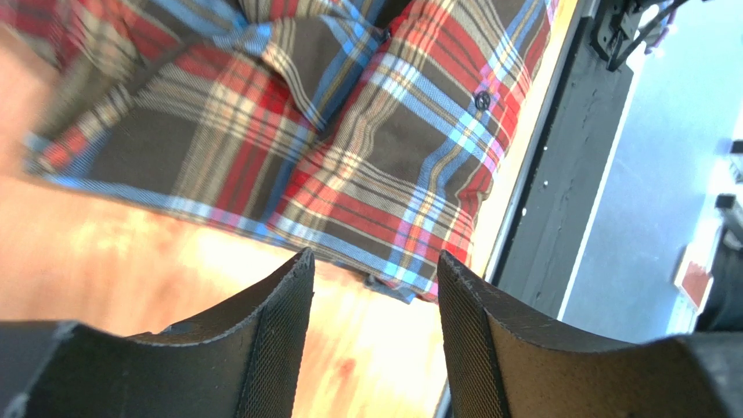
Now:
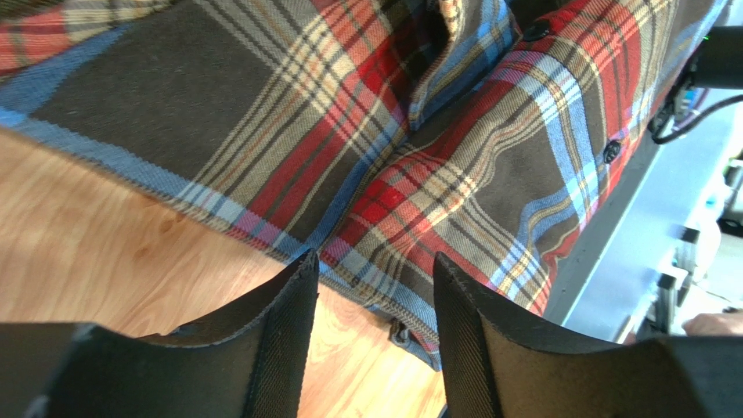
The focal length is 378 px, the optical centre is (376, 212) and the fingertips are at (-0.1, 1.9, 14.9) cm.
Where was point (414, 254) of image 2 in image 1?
[333, 212]
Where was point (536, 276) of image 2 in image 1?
[445, 210]
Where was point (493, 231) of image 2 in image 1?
[395, 184]
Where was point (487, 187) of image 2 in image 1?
[372, 154]
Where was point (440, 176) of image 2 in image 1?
[329, 157]
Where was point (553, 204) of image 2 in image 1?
[446, 153]
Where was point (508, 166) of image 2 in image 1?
[390, 136]
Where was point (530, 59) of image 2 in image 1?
[378, 59]
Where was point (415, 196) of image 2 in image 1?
[317, 173]
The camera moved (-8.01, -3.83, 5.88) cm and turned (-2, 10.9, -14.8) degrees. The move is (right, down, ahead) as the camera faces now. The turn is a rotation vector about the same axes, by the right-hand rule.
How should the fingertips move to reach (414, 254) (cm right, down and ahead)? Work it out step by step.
In image 1: (333, 212)
Lens distortion: small
Without the rotation = (333, 212) rotated by (2, -10.9, 14.8) degrees = (262, 178)
Disparity in x = 262 - 414 = -152 px
Pixels from centre = 262 - 376 = -114 px
Depth = (focal length * move right - pixels from centre * move ahead) / disparity = (378 * (-8.01) - (-114) * 5.88) / (-152) = (-3027.78 - (-670.32)) / (-152) = -2357.46 / (-152) = 15.5 cm
Right of the camera = (x - centre x) * depth / focal length = (414 - 376) * 15.5 / 378 = 1.6 cm
Down from the camera = (y - centre y) * depth / focal length = (254 - 212) * 15.5 / 378 = 1.7 cm
From the fingertips = (right, down, depth) - fingertips = (1.6, 1.7, 15.5) - (-0.1, 1.9, 14.9) = (1.7, -0.2, 0.6) cm
Between the fingers? maybe
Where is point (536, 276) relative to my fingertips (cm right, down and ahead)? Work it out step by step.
In image 1: (445, 210)
Lens distortion: small
Without the rotation = (445, 210) rotated by (2, -10.9, 14.8) degrees = (373, 205)
Disparity in x = 373 - 536 = -163 px
Pixels from centre = 373 - 376 = -3 px
Depth = (focal length * move right - pixels from centre * move ahead) / disparity = (378 * (-8.01) - (-3) * 5.88) / (-163) = (-3027.78 - (-17.64)) / (-163) = -3010.14 / (-163) = 18.5 cm
Right of the camera = (x - centre x) * depth / focal length = (536 - 376) * 18.5 / 378 = 7.8 cm
Down from the camera = (y - centre y) * depth / focal length = (276 - 212) * 18.5 / 378 = 3.1 cm
From the fingertips = (right, down, depth) - fingertips = (7.8, 3.1, 18.5) - (-0.1, 1.9, 14.9) = (7.9, 1.2, 3.6) cm
Between the fingers? no
